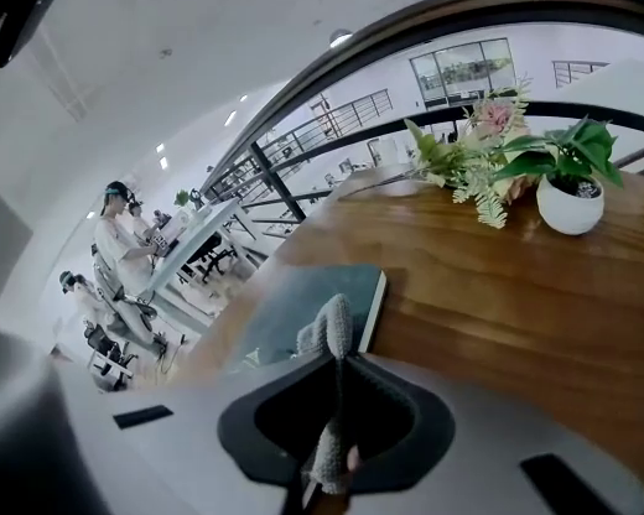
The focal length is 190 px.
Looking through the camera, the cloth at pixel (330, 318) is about 110 mm away.
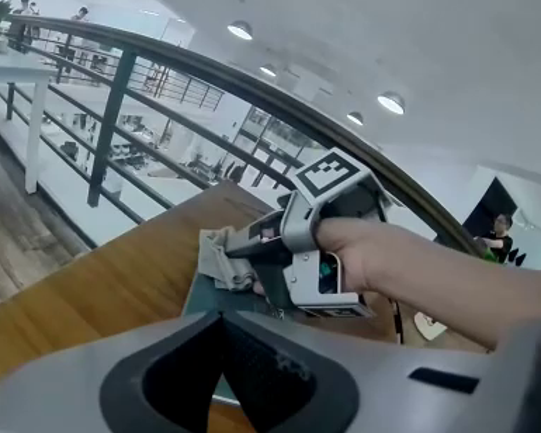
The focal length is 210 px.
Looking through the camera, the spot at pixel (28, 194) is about 724 mm away.
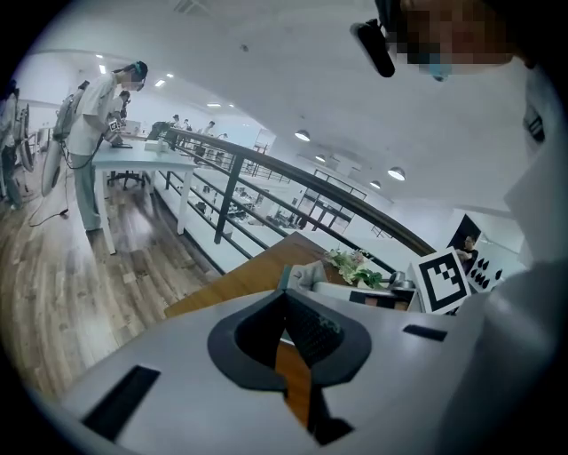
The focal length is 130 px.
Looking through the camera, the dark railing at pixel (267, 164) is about 794 mm away.
